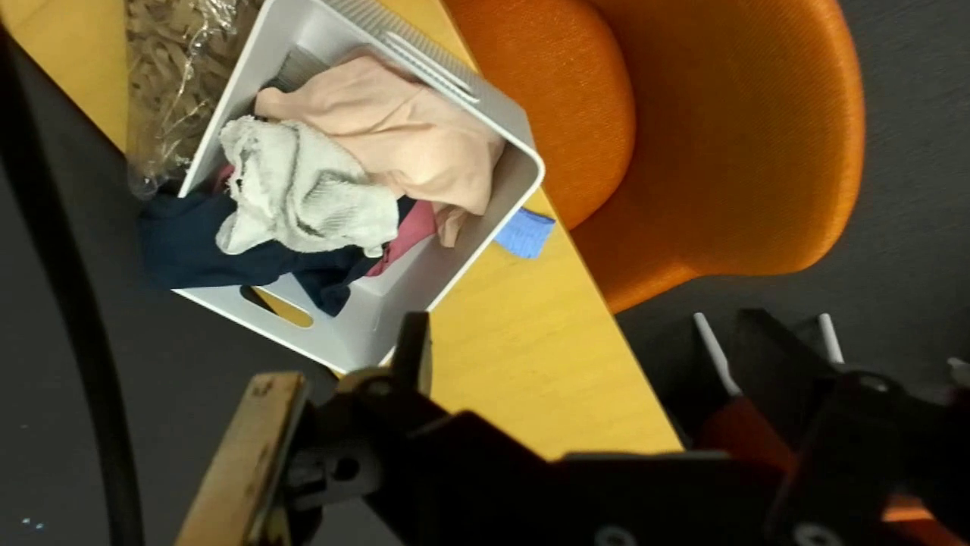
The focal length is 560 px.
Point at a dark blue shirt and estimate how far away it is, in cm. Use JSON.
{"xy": [196, 242], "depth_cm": 60.8}
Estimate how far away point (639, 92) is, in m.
0.932
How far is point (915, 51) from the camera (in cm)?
136.3
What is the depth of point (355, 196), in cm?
57.2
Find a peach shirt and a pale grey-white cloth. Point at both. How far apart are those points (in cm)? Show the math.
Peach shirt: at (424, 144), depth ≈ 60.2 cm
Pale grey-white cloth: at (311, 189), depth ≈ 58.2 cm
Gap in the image plane ≈ 12.7 cm
Depth gap = 60.2 − 58.2 = 2.0 cm
Distance = √(gap in the image plane² + depth gap²) = √(12.7² + 2.0²) = 12.9 cm
